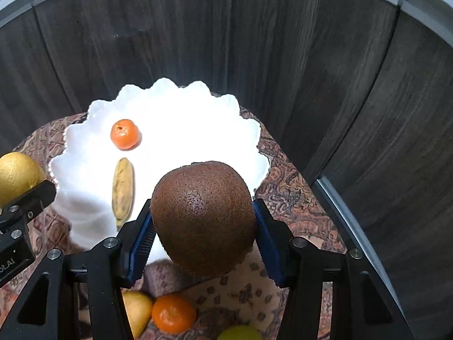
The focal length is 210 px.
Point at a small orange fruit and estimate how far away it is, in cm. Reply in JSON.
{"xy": [125, 135], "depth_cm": 28.8}
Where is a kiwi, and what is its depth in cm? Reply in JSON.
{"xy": [202, 211], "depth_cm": 8.5}
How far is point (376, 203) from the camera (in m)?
0.220
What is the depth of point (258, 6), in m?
0.319
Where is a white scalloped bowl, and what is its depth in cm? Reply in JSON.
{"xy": [187, 125], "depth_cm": 31.9}
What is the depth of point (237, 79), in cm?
51.8
